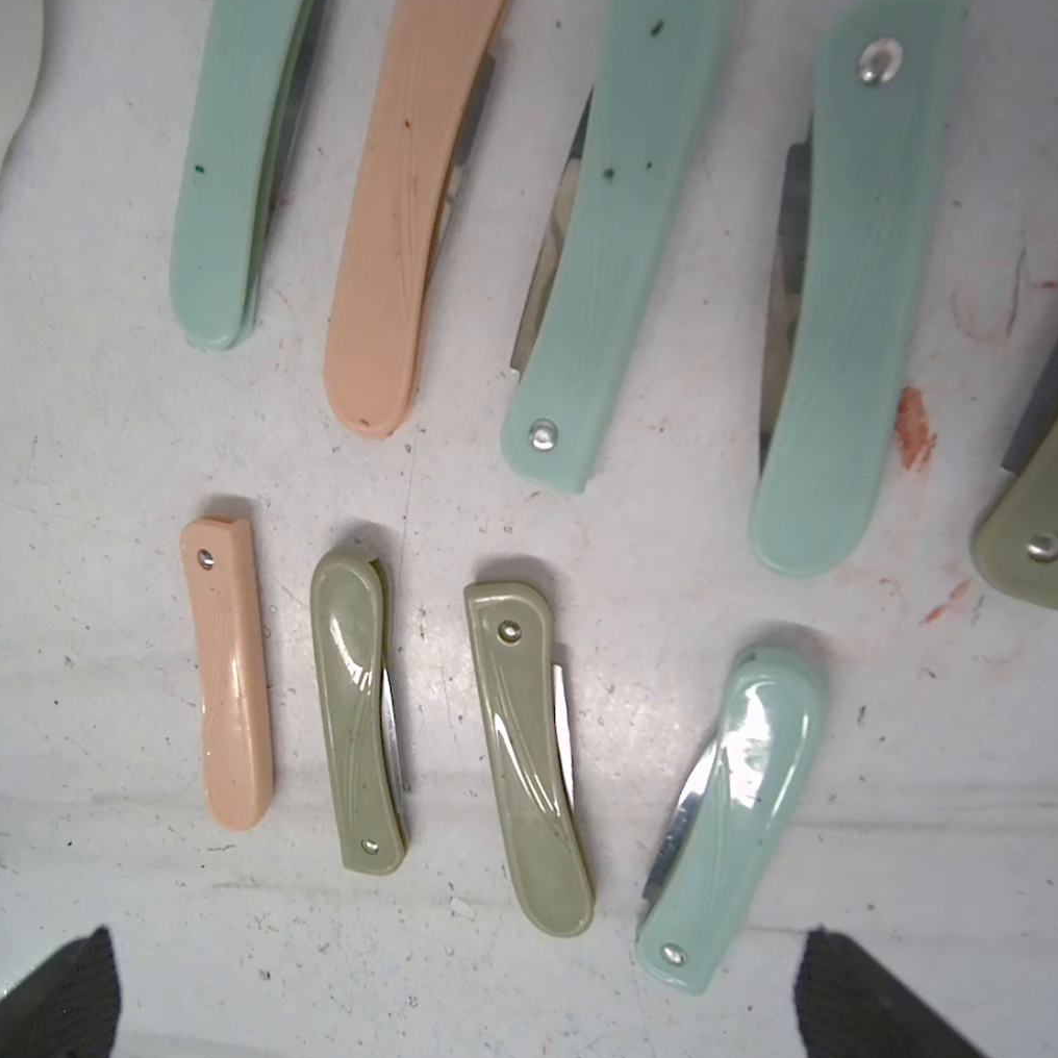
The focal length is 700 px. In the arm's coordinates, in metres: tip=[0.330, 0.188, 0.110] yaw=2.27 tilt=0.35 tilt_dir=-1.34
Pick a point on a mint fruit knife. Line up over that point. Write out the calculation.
Mint fruit knife: pixel (746, 781)
Going straight down, the gripper lands at: (568, 682)
Error right in the image ≈ 0.043 m
Error up in the image ≈ -0.014 m
Image right, in the arm's axes = (cos(yaw), sin(yaw)) = (cos(2.27), sin(2.27)) = (-0.644, 0.765)
Image up, in the arm's axes = (-sin(yaw), cos(yaw)) = (-0.765, -0.644)
Move = error right · image right + error up · image up = 0.043 · (-0.644, 0.765) + (-0.014) · (-0.765, -0.644) = (-0.017, 0.042) m
Goal = tip + move = (0.330, 0.188) + (-0.017, 0.042) = (0.313, 0.230) m
Distance to move = √((-0.017)² + 0.042²) = 0.045 m
Lined up before moving (within 0.02 m)? 0.045 ≥ 0.02, so no
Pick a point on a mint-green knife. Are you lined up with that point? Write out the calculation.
Mint-green knife: pixel (267, 14)
Going straight down, the gripper lands at: (568, 682)
Error right in the image ≈ -0.069 m
Error up in the image ≈ 0.138 m
Image right, in the arm's axes = (cos(yaw), sin(yaw)) = (cos(2.27), sin(2.27)) = (-0.644, 0.765)
Image up, in the arm's axes = (-sin(yaw), cos(yaw)) = (-0.765, -0.644)
Move = error right · image right + error up · image up = -0.069 · (-0.644, 0.765) + 0.138 · (-0.765, -0.644) = (-0.061, -0.142) m
Goal = tip + move = (0.330, 0.188) + (-0.061, -0.142) = (0.269, 0.046) m
Distance to move = √((-0.061)² + (-0.142)²) = 0.155 m
Lined up (within 0.02 m)? 0.155 ≥ 0.02, so no
